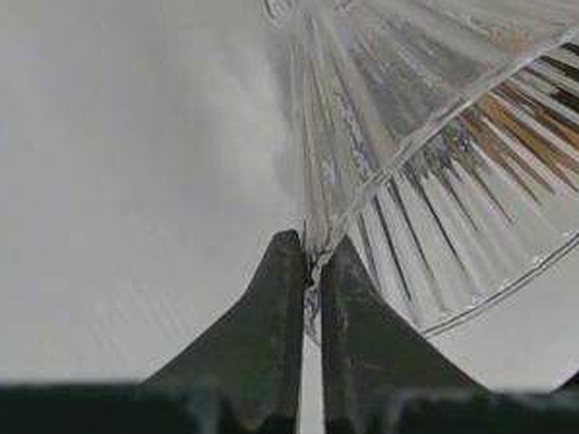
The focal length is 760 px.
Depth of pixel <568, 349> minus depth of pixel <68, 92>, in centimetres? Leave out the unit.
11.5

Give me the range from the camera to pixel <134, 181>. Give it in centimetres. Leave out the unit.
34.7

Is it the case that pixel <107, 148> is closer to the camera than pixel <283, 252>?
no

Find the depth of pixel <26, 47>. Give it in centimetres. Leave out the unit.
32.7

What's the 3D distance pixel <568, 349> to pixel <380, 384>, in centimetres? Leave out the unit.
40.6

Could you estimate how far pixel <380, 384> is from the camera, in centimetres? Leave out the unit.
8.0

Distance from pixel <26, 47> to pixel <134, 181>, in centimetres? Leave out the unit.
7.4

